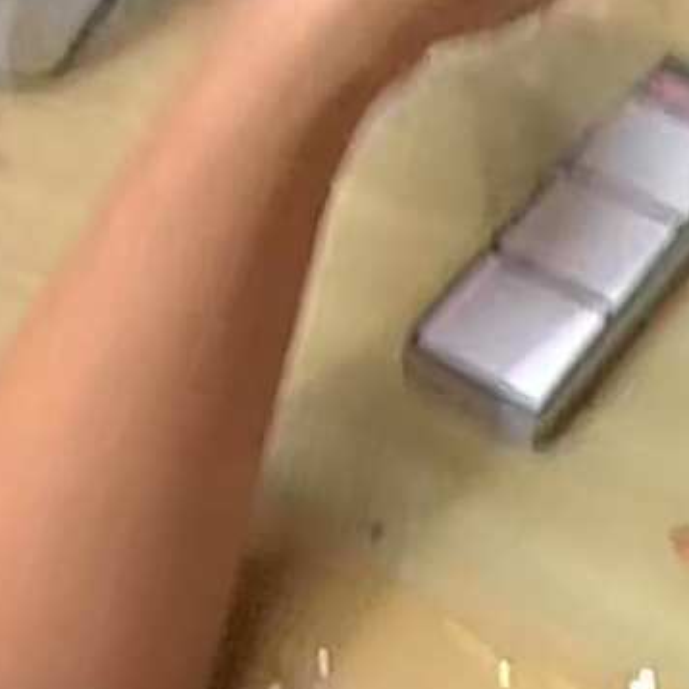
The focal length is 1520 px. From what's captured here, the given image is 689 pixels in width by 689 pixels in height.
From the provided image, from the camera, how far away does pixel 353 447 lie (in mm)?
356

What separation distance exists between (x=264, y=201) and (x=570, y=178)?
118 mm

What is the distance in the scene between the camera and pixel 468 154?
0.414 metres

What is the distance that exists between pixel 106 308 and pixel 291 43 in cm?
6.0

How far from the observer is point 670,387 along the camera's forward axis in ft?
1.174

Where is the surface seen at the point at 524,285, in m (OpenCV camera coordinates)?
(0.043, -0.014, 0.359)

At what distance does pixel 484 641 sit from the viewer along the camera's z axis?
32.4cm

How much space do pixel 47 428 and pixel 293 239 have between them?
5.9cm

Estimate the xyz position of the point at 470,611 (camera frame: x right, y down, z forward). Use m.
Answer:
(0.027, 0.058, 0.329)

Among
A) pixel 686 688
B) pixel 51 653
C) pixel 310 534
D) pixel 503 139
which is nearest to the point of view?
pixel 51 653

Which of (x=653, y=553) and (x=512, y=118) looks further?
(x=512, y=118)

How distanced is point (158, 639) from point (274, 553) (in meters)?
0.059

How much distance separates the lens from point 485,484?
0.349m

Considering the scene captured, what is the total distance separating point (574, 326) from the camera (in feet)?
1.156

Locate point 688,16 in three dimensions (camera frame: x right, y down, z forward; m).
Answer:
(0.101, -0.096, 0.441)

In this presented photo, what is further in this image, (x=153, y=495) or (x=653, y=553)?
(x=653, y=553)

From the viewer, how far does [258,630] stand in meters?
0.328

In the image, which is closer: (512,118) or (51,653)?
(51,653)

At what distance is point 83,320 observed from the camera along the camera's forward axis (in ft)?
0.925

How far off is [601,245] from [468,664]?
108 millimetres

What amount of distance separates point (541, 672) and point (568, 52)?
0.635ft

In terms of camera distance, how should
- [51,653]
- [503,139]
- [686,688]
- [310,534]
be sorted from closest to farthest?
[51,653], [686,688], [310,534], [503,139]

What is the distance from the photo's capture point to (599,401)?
35.8 centimetres
